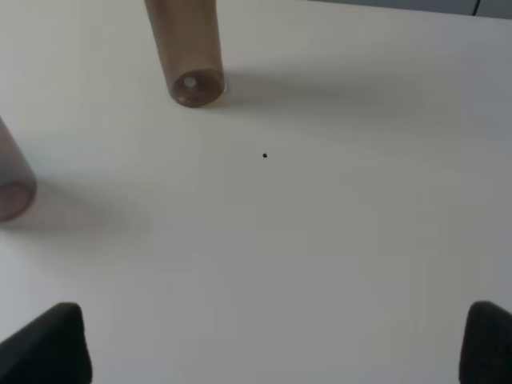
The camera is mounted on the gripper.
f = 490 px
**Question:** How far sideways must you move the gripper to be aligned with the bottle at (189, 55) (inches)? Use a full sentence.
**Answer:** The lateral move that lines the hand up with the bottle at (189, 55) is 2.2 inches left.

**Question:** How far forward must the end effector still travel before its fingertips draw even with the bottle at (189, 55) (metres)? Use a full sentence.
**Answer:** The approach-axis offset between the TCP and the bottle at (189, 55) is 0.375 metres.

